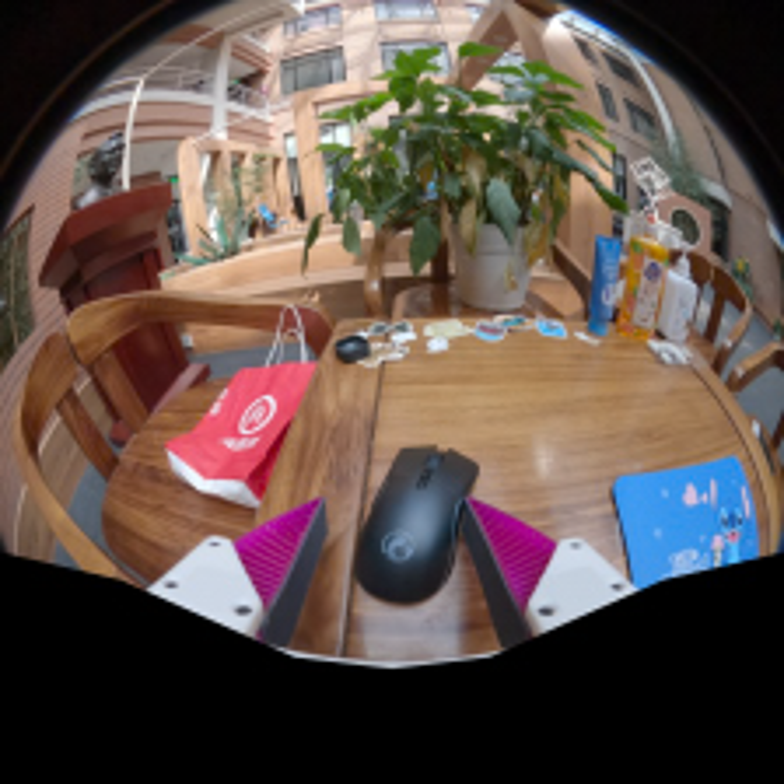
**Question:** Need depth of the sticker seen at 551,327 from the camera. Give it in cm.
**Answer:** 42.0

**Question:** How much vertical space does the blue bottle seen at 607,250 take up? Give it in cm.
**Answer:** 15.1

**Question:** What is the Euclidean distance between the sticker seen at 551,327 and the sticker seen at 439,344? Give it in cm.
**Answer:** 18.8

